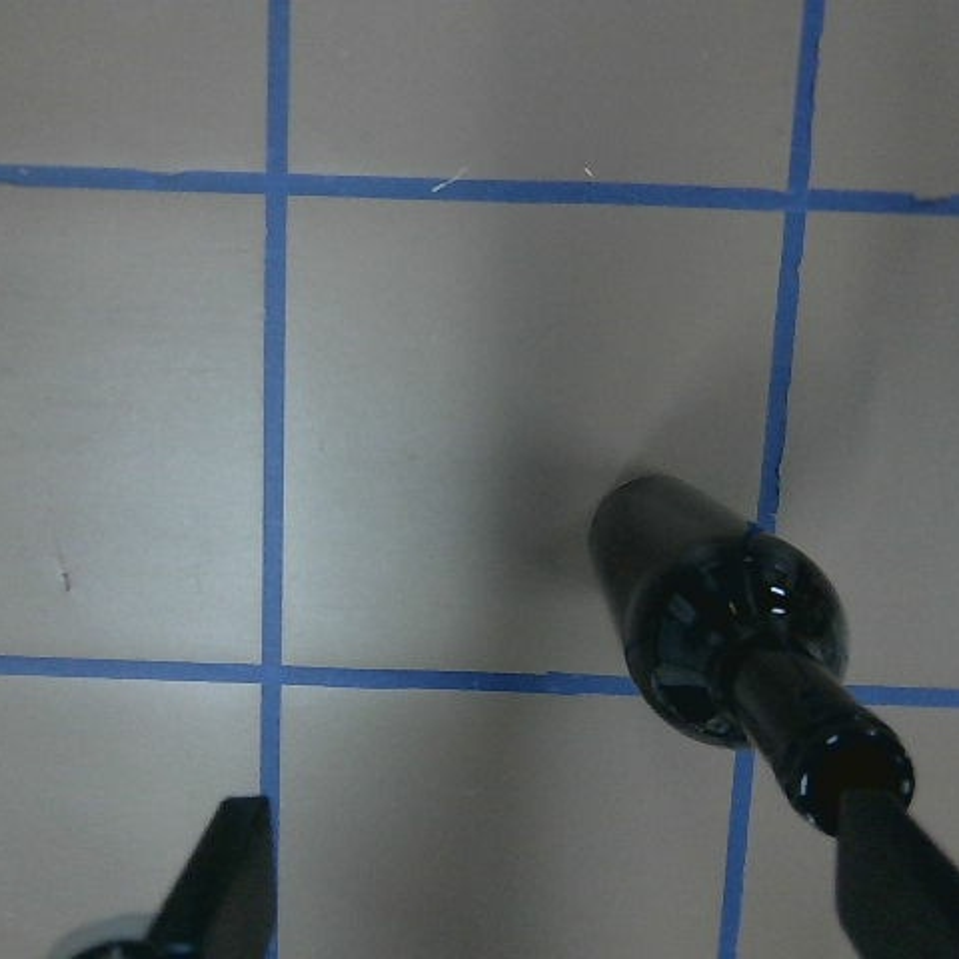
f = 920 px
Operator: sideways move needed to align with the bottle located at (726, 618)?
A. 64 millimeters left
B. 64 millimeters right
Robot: B
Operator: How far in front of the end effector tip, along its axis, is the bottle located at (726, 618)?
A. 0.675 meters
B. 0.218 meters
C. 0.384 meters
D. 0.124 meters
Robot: D
